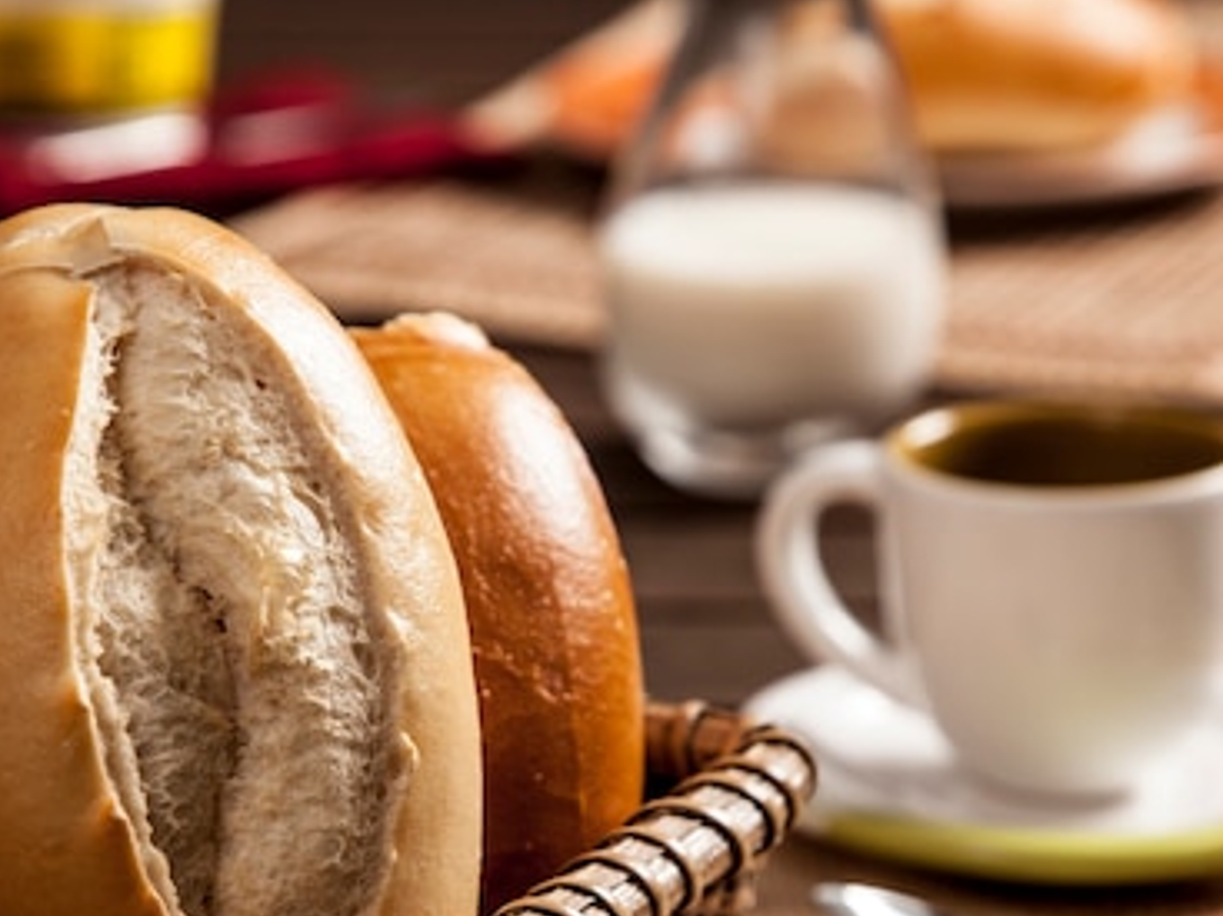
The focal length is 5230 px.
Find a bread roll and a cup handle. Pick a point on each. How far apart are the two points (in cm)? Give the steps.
Bread roll: pixel (164, 631), depth ≈ 68.8 cm
Cup handle: pixel (808, 564), depth ≈ 93.5 cm
Offset in the image plane ≈ 10.0 cm
Depth offset = 93.5 - 68.8 = 24.7 cm
Straight-line distance = sqrt(offset in the image plane^2 + depth offset^2) = sqrt(10.0^2 + 24.7^2) = 26.6 cm
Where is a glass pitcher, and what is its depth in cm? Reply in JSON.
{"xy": [768, 184], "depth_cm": 113.9}
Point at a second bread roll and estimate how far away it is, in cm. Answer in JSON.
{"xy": [524, 594], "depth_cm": 72.7}
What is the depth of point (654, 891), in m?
0.71
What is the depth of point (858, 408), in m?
1.13
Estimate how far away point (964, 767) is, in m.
0.90
